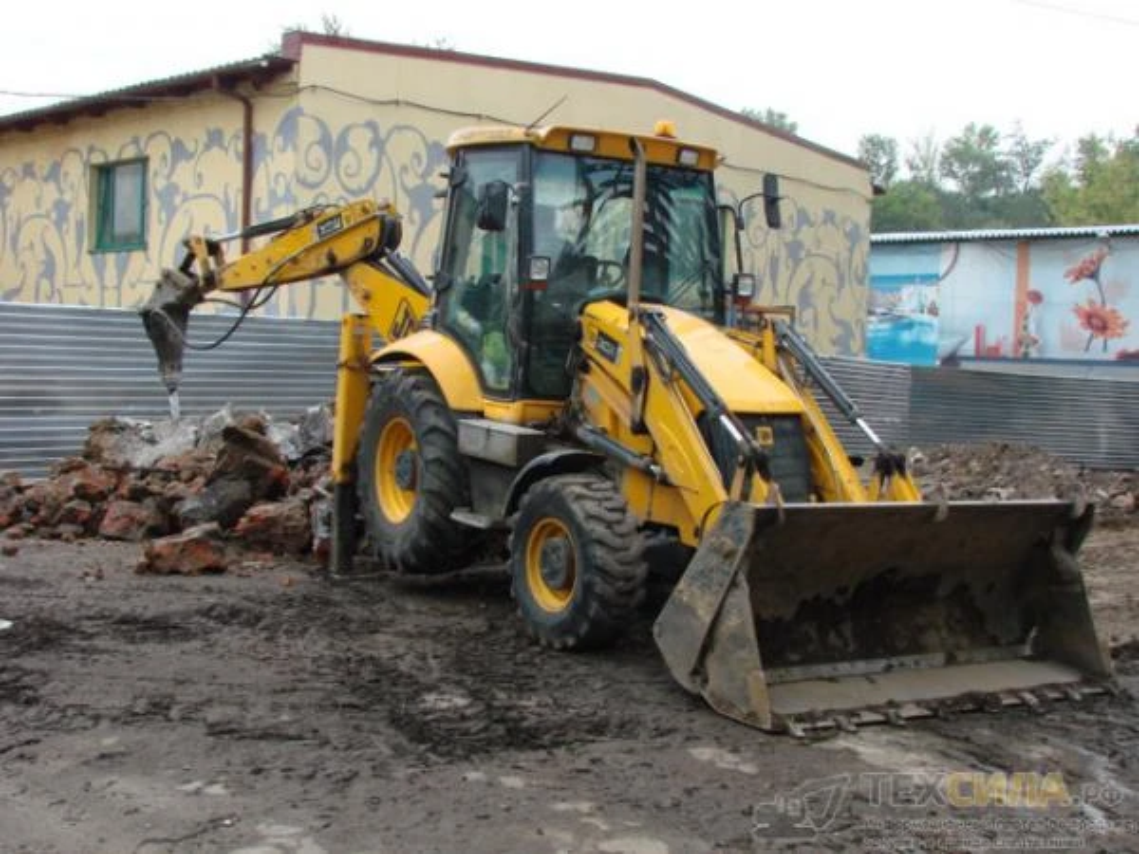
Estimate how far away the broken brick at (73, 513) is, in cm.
1051.6
